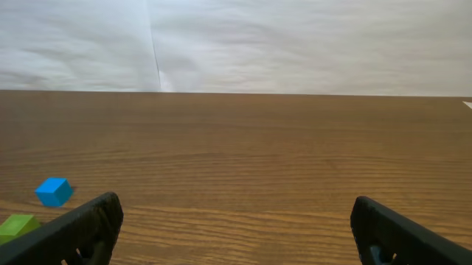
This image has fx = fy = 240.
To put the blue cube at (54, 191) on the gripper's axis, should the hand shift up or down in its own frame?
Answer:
down
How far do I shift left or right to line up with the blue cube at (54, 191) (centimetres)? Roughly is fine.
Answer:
24 centimetres to the left
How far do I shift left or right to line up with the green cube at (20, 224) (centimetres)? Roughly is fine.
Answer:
24 centimetres to the left
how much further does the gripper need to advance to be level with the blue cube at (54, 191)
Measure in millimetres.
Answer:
162 millimetres
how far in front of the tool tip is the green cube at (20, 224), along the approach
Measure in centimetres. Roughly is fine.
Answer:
11 centimetres
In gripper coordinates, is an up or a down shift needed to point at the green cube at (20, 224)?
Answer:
down
